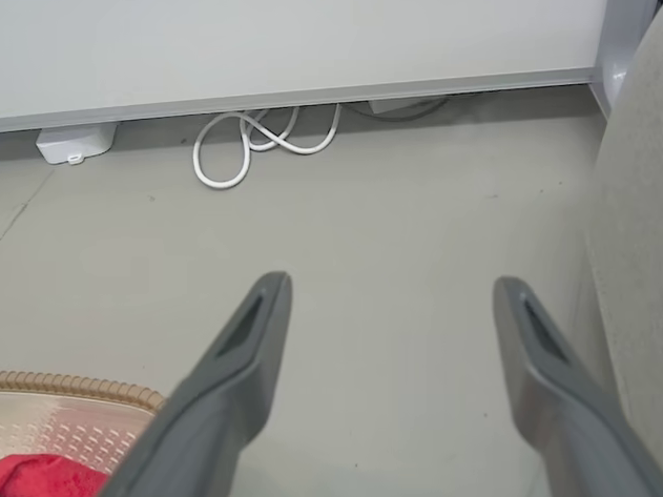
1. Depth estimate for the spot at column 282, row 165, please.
About 679 millimetres.
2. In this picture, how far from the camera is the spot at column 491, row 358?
About 441 millimetres.
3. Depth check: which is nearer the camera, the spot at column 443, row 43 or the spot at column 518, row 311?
The spot at column 518, row 311.
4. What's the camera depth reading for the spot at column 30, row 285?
About 616 millimetres.
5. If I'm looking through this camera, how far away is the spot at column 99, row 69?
About 653 millimetres.
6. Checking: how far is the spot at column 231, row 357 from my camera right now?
About 86 millimetres.
